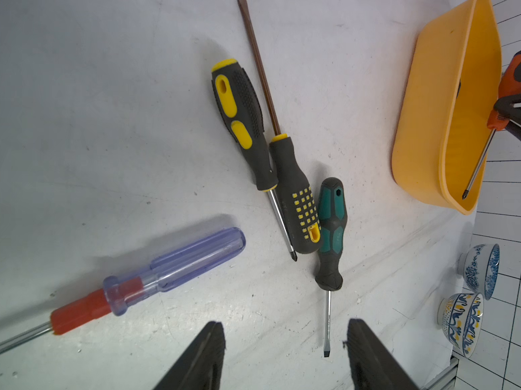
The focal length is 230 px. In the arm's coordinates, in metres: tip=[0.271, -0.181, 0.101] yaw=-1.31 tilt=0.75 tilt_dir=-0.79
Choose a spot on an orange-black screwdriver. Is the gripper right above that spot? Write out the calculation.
Orange-black screwdriver: at (519, 74)
Going straight down, the gripper lands at: (211, 272)
Gap right in the picture ~ 0.342 m
Gap up in the picture ~ 0.166 m
Picture right, in the arm's axes = (cos(yaw), sin(yaw)) = (cos(-1.31), sin(-1.31)) = (0.258, -0.966)
Picture up, in the arm's axes = (-sin(yaw), cos(yaw)) = (0.966, 0.258)
Move = gap right * picture right + gap up * picture up = 0.342 * (0.258, -0.966) + 0.166 * (0.966, 0.258) = (0.249, -0.288) m
Goal = tip + move = (0.271, -0.181) + (0.249, -0.288) = (0.520, -0.469) m
Distance to move = sqrt(0.249**2 + (-0.288)**2) = 0.381 m
Lined up (within 0.02 m)? 0.381 >= 0.02, so no
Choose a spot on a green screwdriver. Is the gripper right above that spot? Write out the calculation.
Green screwdriver: at (332, 212)
Going straight down, the gripper lands at: (211, 272)
Gap right in the picture ~ 0.105 m
Gap up in the picture ~ 0.028 m
Picture right, in the arm's axes = (cos(yaw), sin(yaw)) = (cos(-1.31), sin(-1.31)) = (0.258, -0.966)
Picture up, in the arm's axes = (-sin(yaw), cos(yaw)) = (0.966, 0.258)
Move = gap right * picture right + gap up * picture up = 0.105 * (0.258, -0.966) + 0.028 * (0.966, 0.258) = (0.054, -0.094) m
Goal = tip + move = (0.271, -0.181) + (0.054, -0.094) = (0.325, -0.275) m
Distance to move = sqrt(0.054**2 + (-0.094)**2) = 0.108 m
Lined up (within 0.02 m)? 0.108 >= 0.02, so no
